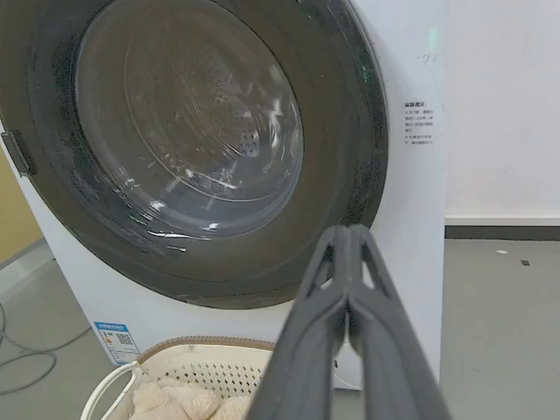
Query: Give the pixel coordinates of the door.
Result: (185,119)
Query: Check: the point at (187,128) nearer than 1000 millimetres to camera?
Result: Yes.
Query: Which of the point at (337,107) and the point at (502,175) is at the front, depth-wise?
Result: The point at (337,107) and the point at (502,175) differ in depth, and the closer of them is the point at (337,107).
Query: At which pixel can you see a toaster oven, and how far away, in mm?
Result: This image doesn't seem to have a toaster oven in it.
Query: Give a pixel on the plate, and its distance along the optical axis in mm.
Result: I'd need a view that shows the plate, and this one doesn't.
